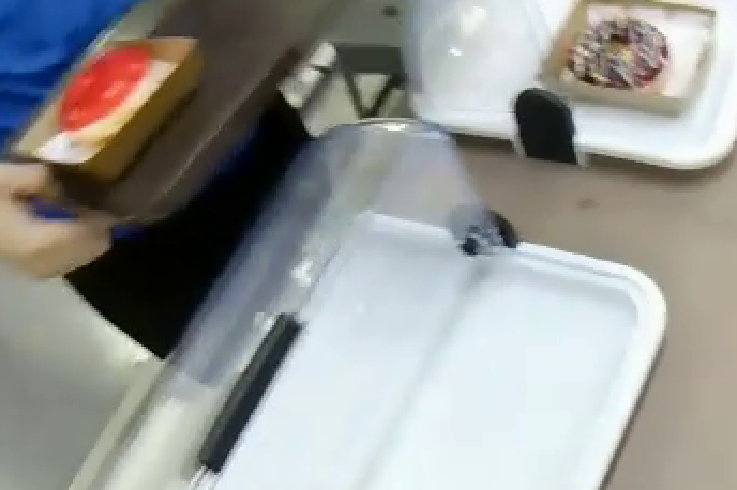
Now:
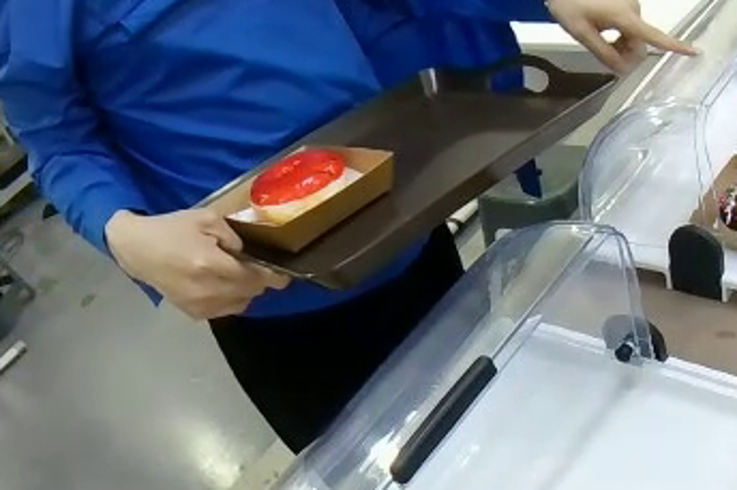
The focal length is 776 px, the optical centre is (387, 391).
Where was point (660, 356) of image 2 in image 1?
[511, 243]
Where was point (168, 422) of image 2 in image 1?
[61, 319]
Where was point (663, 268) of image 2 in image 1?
[510, 136]
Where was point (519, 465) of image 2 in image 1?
[372, 382]
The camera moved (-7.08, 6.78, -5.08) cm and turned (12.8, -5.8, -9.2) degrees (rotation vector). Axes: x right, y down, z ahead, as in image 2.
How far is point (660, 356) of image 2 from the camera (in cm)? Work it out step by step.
Same point in image 1: (511, 243)
Lens distortion: too large to triangulate
Depth ~ 62.5 cm
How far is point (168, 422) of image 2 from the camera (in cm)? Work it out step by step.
Same point in image 1: (61, 319)
Lens distortion: too large to triangulate
Depth ~ 237.8 cm
